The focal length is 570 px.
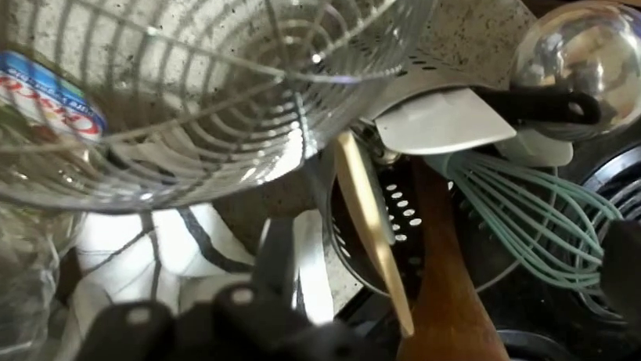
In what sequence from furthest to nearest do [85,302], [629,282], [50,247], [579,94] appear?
[85,302], [50,247], [579,94], [629,282]

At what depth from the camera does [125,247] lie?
412 millimetres

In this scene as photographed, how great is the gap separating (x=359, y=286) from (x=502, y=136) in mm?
316

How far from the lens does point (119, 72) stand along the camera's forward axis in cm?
40.3

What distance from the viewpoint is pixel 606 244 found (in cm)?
15.6

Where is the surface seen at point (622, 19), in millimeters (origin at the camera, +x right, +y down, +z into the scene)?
(121, -64, 225)

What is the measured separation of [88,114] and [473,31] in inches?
11.04

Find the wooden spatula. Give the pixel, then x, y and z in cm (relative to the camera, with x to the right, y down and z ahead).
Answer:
(450, 312), at (6.4, 6.5, 28.0)

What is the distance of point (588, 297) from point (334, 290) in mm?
217

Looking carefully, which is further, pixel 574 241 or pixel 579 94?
pixel 574 241

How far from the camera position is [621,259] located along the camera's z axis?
147mm

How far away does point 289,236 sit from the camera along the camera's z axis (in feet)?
0.466

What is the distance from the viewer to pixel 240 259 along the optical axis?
45.0cm

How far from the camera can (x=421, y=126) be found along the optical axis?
9.13 inches

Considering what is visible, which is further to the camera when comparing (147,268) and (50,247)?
(147,268)

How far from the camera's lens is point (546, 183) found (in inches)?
10.65

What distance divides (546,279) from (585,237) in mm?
26

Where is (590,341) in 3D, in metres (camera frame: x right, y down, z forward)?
(0.245, 0.146, 0.514)
